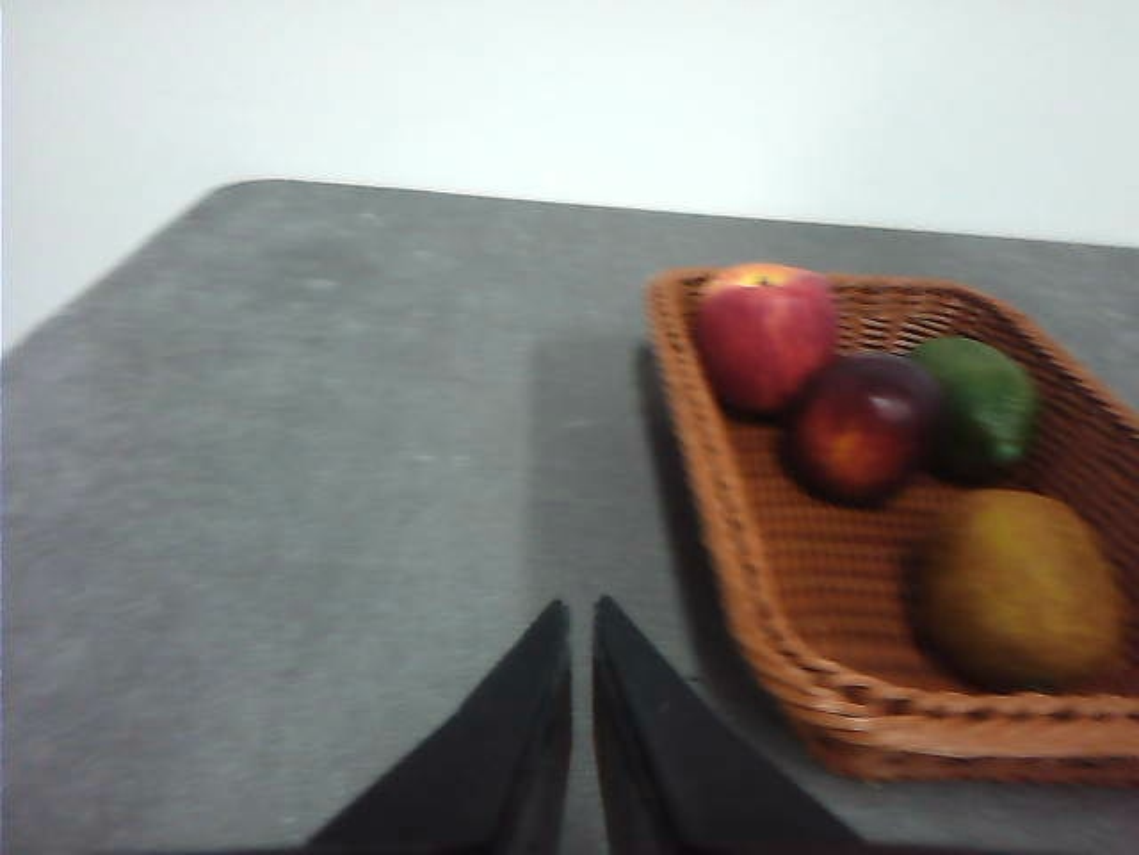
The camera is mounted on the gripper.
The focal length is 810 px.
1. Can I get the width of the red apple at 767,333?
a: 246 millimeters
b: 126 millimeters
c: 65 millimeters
c: 65 millimeters
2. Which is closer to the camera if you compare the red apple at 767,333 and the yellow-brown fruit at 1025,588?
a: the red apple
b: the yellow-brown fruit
b: the yellow-brown fruit
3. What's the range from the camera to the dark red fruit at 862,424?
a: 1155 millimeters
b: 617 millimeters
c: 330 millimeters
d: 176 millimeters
c: 330 millimeters
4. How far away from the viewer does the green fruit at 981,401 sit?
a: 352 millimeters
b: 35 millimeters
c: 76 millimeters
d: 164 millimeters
a: 352 millimeters
